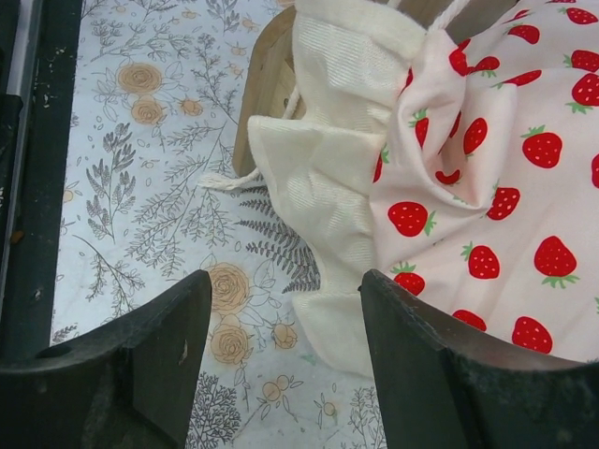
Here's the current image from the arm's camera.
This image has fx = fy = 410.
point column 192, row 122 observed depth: 14.2 in
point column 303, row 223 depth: 8.2 in
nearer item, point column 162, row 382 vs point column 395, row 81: point column 162, row 382
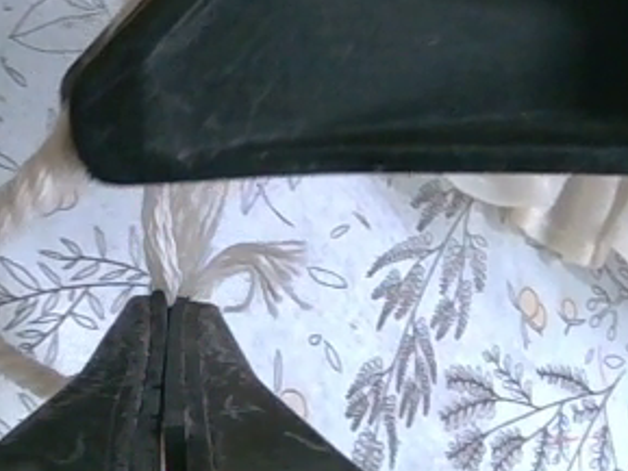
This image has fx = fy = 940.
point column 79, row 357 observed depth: 7.2 in
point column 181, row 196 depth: 8.1 in
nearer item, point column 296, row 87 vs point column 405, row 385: point column 296, row 87
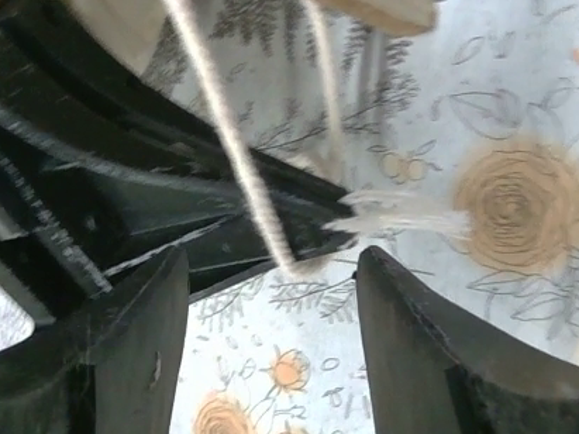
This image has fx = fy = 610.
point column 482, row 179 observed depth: 8.3 in
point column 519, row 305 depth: 8.0 in
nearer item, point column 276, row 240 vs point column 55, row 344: point column 55, row 344
